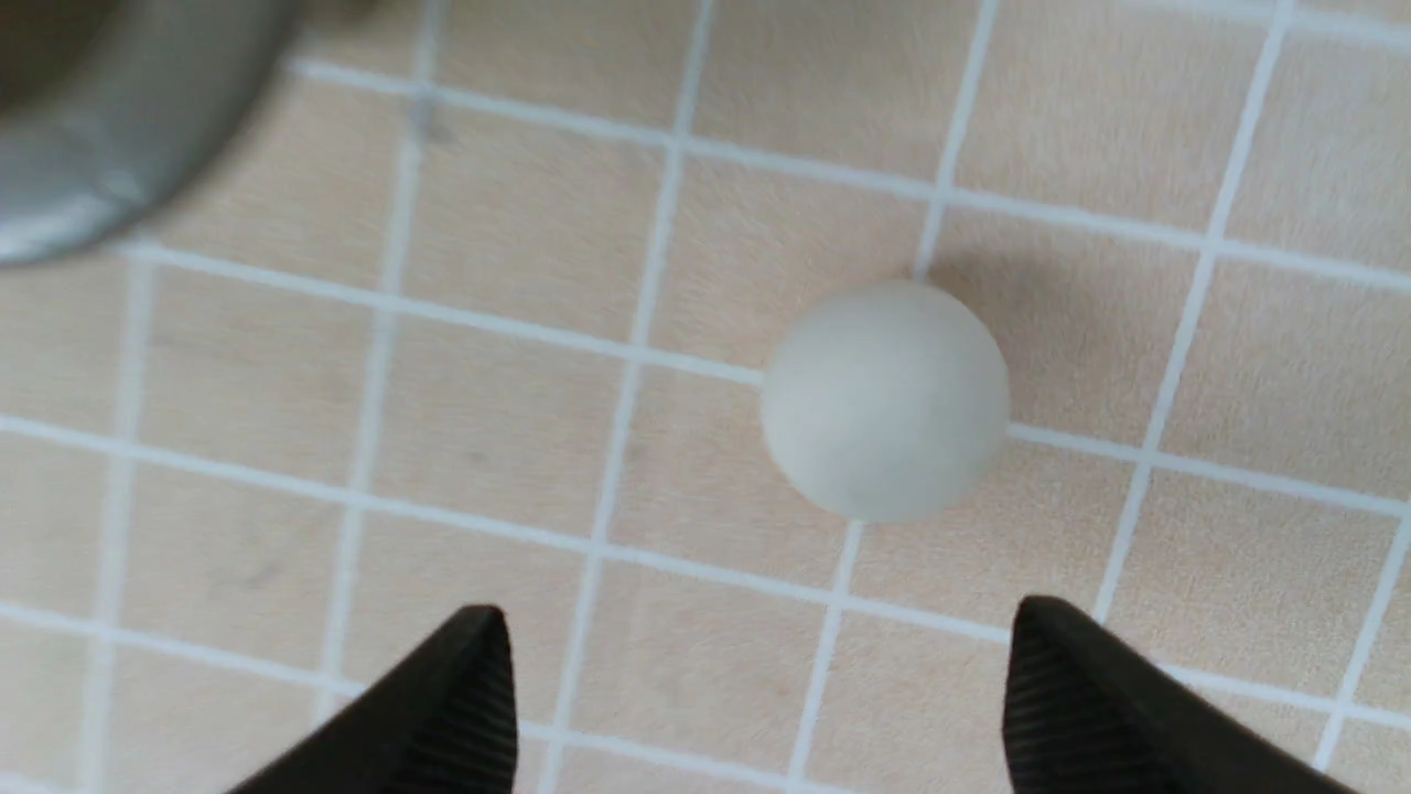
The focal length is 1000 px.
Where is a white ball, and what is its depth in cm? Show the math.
Pixel: (884, 409)
Endpoints: (762, 401), (1008, 401)
Size in the image = 1008 - 762 = 246 px
Actual size ≈ 3.8 cm
Distance = focal length × actual size / size in the image = 1000 × 3.8 / 246 = 15.4 cm
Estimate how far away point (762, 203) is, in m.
0.18
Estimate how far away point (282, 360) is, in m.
0.19
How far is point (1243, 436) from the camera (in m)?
0.18
